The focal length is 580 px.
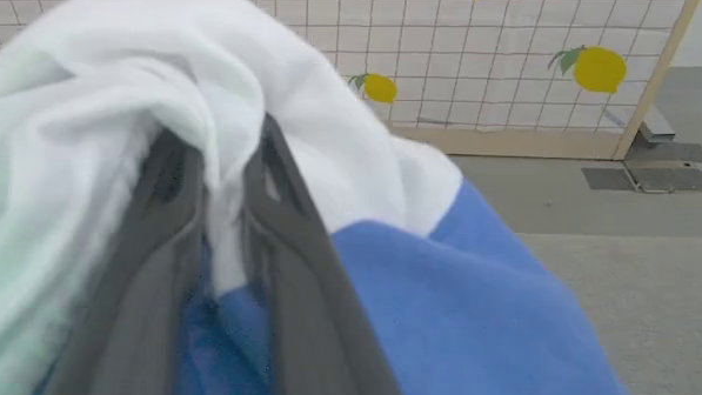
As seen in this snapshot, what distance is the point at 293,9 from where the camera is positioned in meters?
0.88

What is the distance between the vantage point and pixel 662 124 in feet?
3.75

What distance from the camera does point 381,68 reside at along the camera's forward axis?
98.8 centimetres

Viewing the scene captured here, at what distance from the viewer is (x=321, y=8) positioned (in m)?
0.89

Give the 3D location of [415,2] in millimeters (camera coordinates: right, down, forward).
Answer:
(100, -296, 895)

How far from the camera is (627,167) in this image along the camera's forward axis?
117.5 cm

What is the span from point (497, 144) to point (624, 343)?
65.6cm

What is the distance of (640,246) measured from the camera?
1.953 feet

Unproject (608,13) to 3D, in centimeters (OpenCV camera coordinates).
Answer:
(37.6, -27.5, 93.1)

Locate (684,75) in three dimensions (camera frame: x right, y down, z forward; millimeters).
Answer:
(639, -245, 1276)

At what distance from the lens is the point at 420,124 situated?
3.558ft

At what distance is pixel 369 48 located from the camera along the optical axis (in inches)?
37.62

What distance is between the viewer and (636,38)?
0.97 metres

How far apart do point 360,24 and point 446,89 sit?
19.9 centimetres
